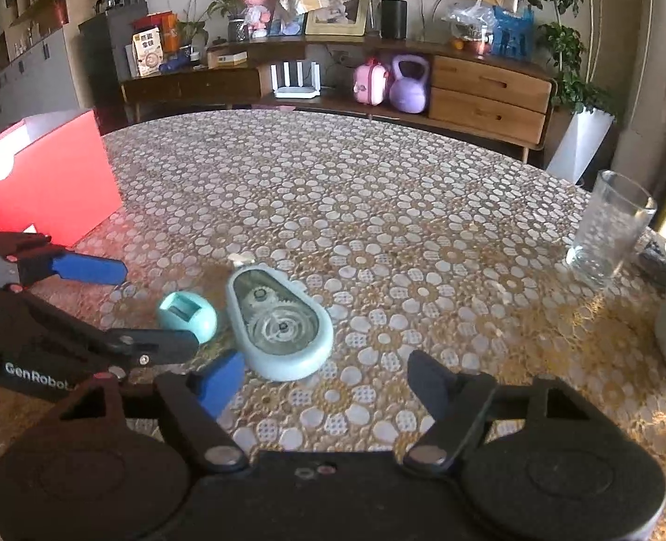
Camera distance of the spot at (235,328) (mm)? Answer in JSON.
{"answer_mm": 185}
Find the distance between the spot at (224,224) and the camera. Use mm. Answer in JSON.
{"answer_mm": 279}
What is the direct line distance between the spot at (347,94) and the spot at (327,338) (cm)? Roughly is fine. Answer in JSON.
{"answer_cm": 172}
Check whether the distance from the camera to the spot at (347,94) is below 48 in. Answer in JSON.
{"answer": false}
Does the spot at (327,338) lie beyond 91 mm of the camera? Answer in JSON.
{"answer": true}
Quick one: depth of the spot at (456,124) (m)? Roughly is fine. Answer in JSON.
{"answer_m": 1.34}
